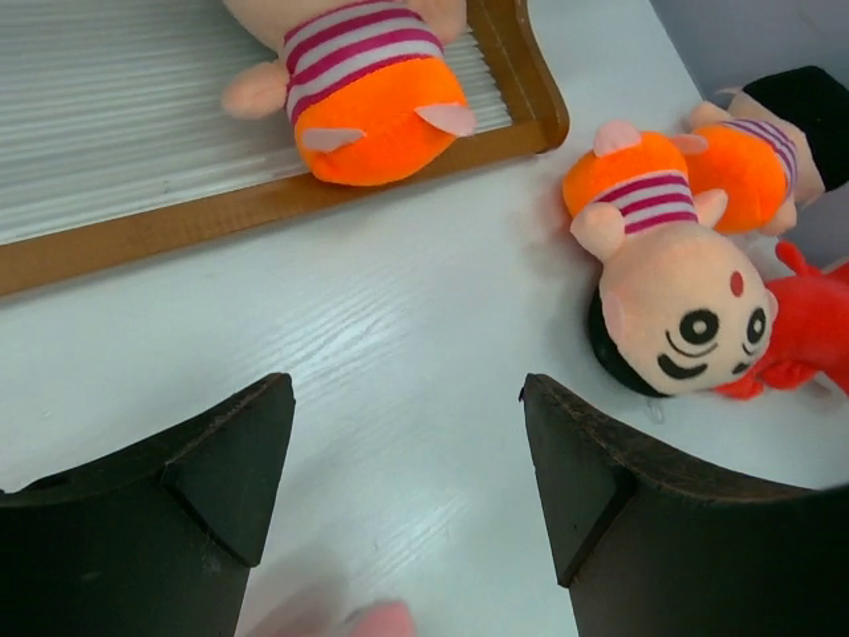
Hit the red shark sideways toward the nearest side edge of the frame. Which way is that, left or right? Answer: Right.
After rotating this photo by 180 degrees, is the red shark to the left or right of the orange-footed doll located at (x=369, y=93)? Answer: Left.
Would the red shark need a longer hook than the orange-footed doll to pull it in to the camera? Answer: Yes.
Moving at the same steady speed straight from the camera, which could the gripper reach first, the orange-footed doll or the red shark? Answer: The orange-footed doll.
